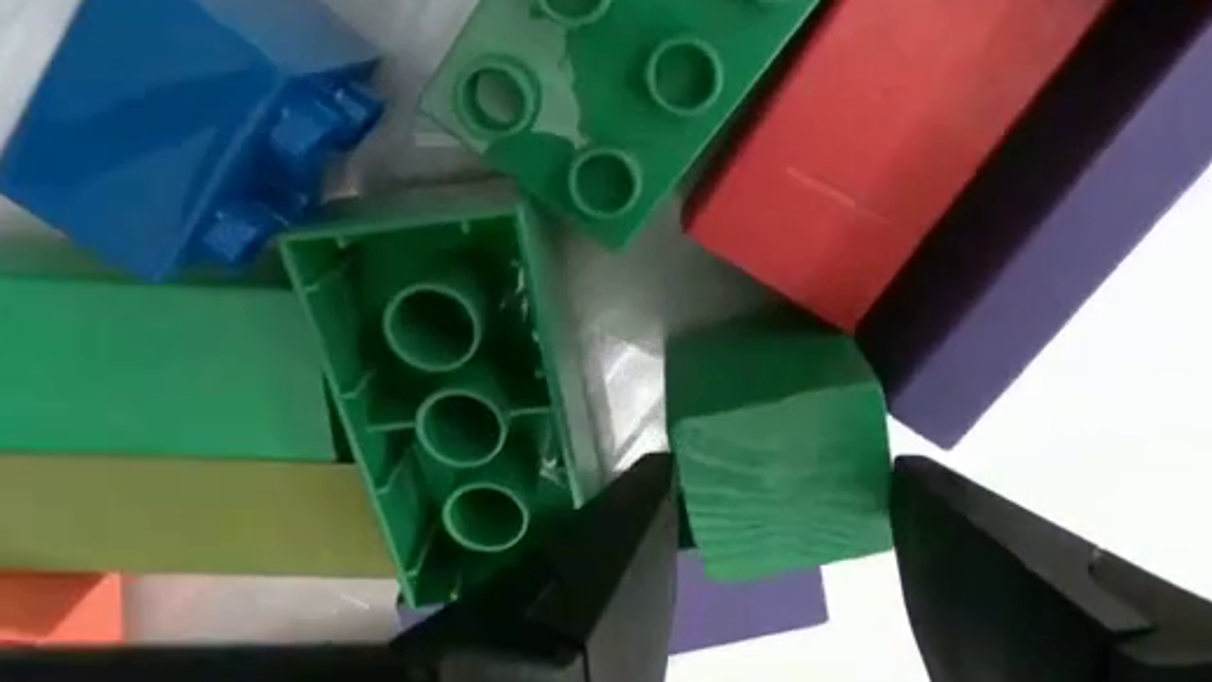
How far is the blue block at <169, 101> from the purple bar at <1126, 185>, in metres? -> 0.113 metres
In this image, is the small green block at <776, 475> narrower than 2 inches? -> Yes
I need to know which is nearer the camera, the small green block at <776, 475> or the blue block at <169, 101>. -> The blue block
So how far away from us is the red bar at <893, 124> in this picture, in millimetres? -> 99 millimetres
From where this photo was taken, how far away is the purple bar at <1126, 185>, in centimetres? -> 9.7 centimetres
